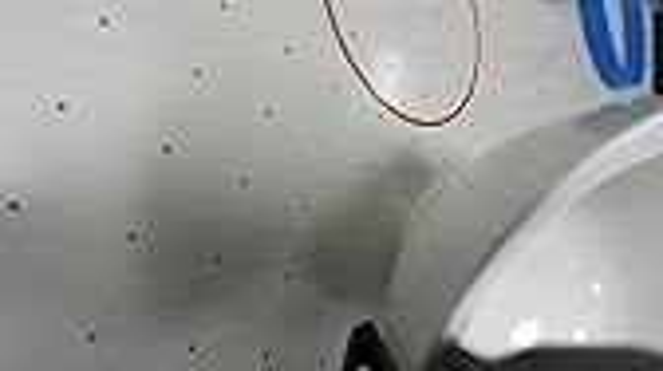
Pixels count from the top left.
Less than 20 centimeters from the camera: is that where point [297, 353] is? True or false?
true
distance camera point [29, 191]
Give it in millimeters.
86 millimeters
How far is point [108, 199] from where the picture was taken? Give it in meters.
0.096 meters
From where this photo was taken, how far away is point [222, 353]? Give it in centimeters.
11.3 centimeters
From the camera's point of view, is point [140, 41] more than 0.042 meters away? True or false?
true
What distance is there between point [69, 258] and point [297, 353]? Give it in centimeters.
8.0 centimeters
